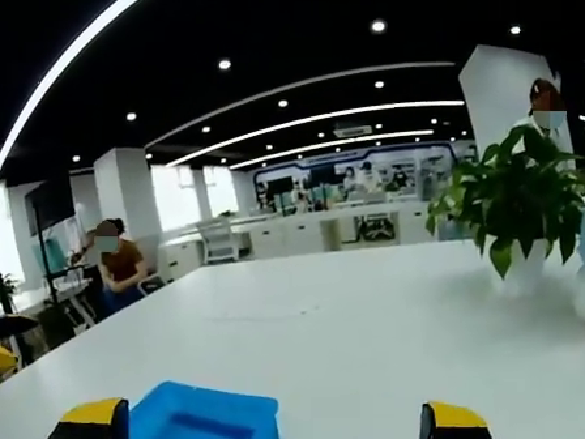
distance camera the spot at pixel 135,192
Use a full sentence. From the viewpoint of this photo, the spot at pixel 135,192 is 373 centimetres away.
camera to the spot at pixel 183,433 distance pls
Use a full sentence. From the lens, the spot at pixel 183,433 is about 24 centimetres away.
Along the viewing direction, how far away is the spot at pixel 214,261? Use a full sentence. The range from the camera to the spot at pixel 214,261 is 312 centimetres.
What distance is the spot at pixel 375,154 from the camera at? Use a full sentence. Along the camera's viewing axis, the spot at pixel 375,154 is 556 centimetres out.
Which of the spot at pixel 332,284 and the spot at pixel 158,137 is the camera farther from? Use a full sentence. Checking the spot at pixel 332,284 against the spot at pixel 158,137, the farther from the camera turns out to be the spot at pixel 158,137.
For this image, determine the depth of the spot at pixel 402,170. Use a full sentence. The spot at pixel 402,170 is at a depth of 544 centimetres.
